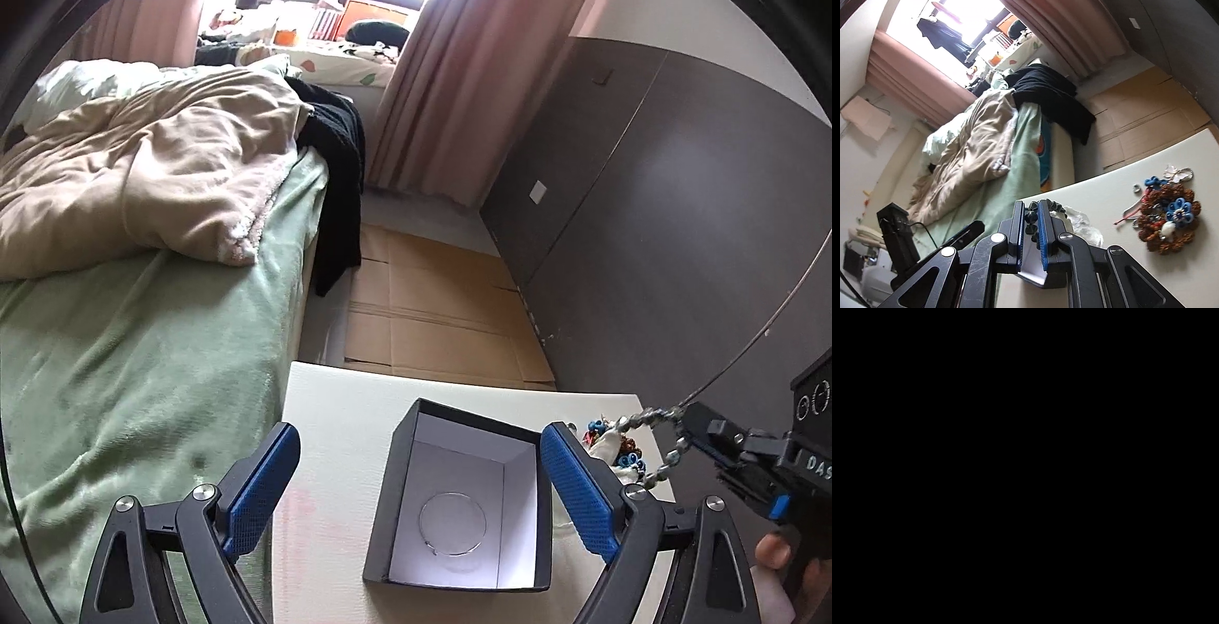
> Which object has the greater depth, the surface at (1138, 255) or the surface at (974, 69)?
the surface at (974, 69)
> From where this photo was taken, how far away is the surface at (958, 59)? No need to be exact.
about 1.78 m
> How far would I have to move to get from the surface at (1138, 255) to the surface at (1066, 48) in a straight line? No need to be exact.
about 1.48 m
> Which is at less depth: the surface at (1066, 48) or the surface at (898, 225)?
the surface at (898, 225)
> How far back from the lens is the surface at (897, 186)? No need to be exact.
about 1.61 m
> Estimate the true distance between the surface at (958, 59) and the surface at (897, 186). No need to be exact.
about 1.88 m
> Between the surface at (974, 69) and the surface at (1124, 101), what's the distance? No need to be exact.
about 2.27 m
